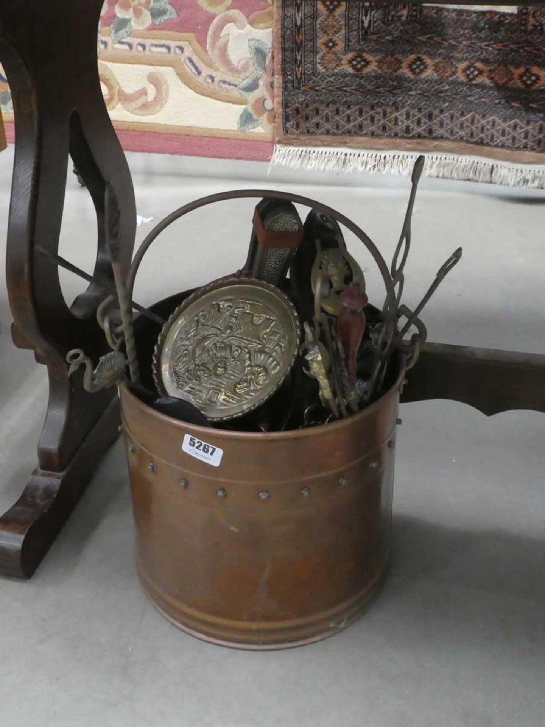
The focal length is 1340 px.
Q: Depth estimate for the metal bucket handle, please.
A: 1.44 metres.
Q: Depth estimate for the metal rod near (120, 278), please.
A: 1.42 metres.
Q: Depth estimate for the copper bucket near (262, 509), please.
A: 1.44 metres.
Q: Depth estimate for the copper coal scuttle, please.
A: 1.58 metres.
